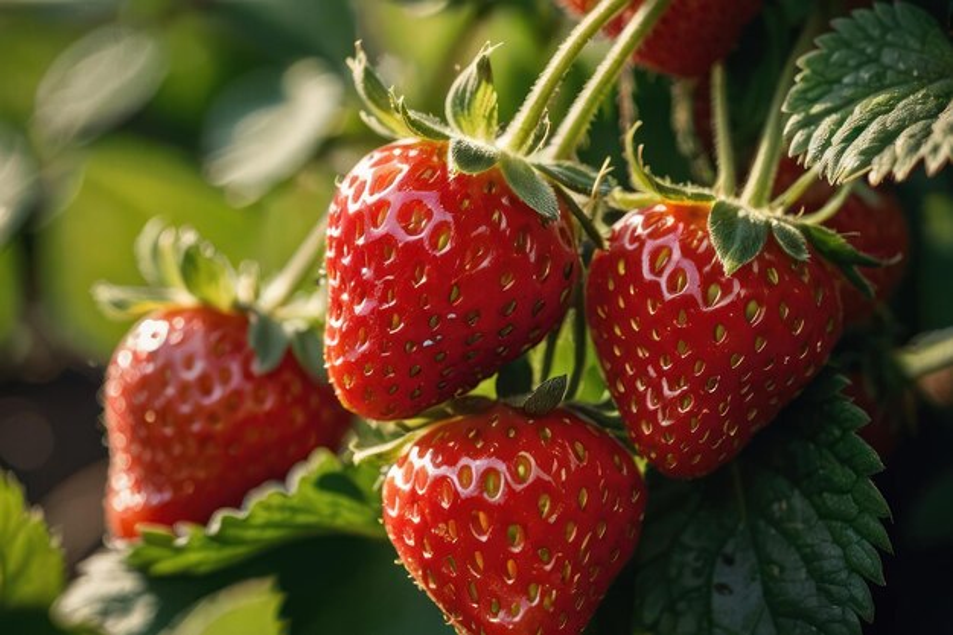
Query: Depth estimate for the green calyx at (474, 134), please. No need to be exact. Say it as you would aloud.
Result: Twenty-five centimetres.
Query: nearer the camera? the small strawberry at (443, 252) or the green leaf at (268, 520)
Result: The small strawberry.
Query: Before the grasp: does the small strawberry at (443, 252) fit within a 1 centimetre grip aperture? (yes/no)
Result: No.
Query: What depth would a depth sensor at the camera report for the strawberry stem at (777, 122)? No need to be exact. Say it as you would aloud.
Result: Twenty-seven centimetres.
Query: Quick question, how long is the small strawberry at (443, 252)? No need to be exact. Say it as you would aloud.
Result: Four centimetres.
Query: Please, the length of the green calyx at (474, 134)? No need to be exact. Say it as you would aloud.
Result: Three centimetres.
